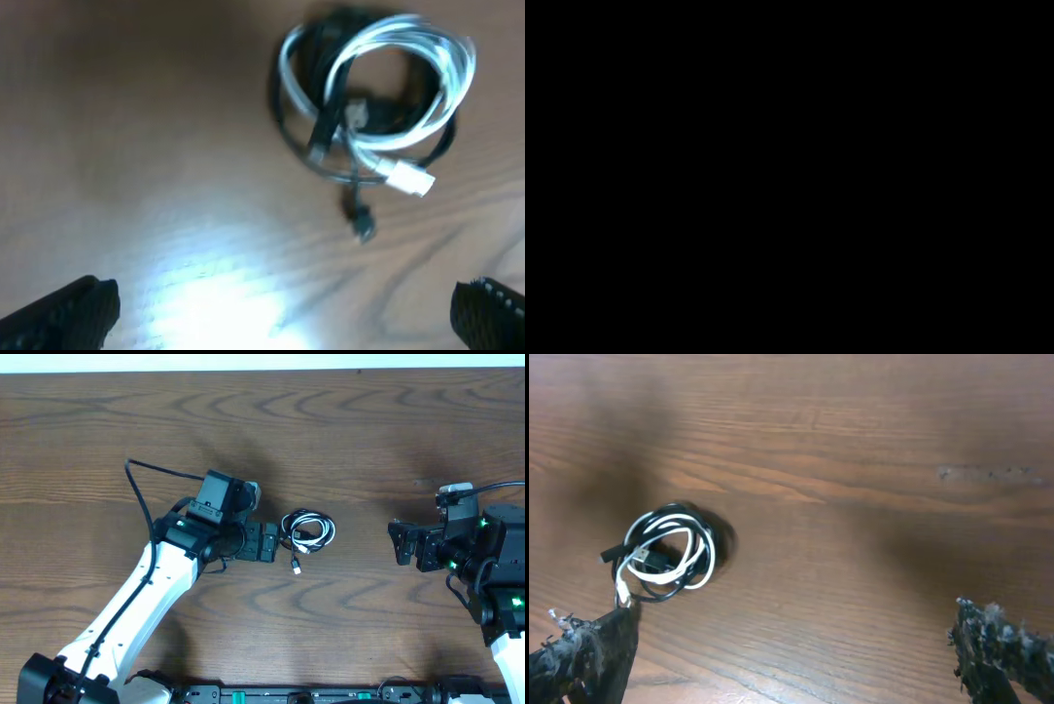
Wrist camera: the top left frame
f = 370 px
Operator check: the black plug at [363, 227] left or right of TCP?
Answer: Right.
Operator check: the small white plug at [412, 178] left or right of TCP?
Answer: Right.
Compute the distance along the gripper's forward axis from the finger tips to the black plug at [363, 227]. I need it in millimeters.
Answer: 113 mm.
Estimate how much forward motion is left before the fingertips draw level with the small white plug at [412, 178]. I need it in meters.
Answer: 0.102 m.
